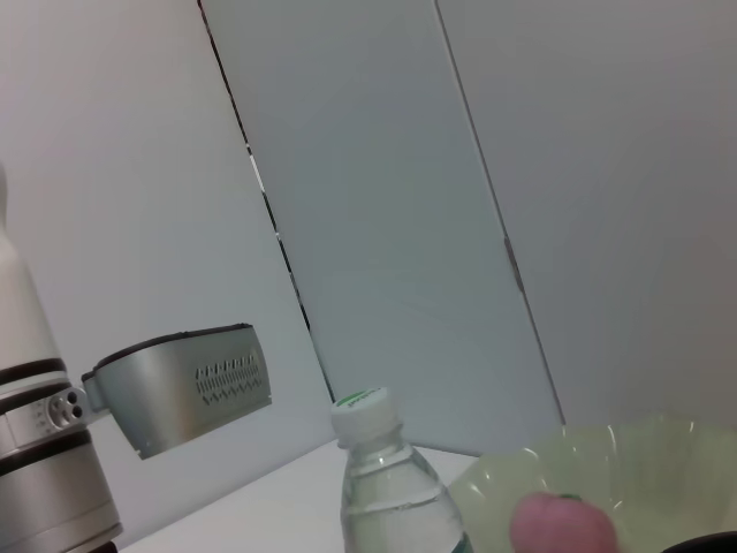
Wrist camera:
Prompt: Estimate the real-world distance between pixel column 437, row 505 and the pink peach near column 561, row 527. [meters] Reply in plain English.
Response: A string stretched from pixel column 437, row 505 to the pink peach near column 561, row 527 would measure 0.146 meters.

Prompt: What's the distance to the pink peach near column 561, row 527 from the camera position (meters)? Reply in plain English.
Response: The camera sees the pink peach near column 561, row 527 at a depth of 0.440 meters.

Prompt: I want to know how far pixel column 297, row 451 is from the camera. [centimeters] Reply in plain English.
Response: The camera sees pixel column 297, row 451 at a depth of 90.3 centimeters.

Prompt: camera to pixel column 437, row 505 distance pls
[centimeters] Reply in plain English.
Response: The distance between the lens and pixel column 437, row 505 is 33.2 centimeters.

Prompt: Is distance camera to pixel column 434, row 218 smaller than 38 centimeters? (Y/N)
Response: N

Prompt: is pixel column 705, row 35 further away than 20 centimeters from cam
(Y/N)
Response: Y

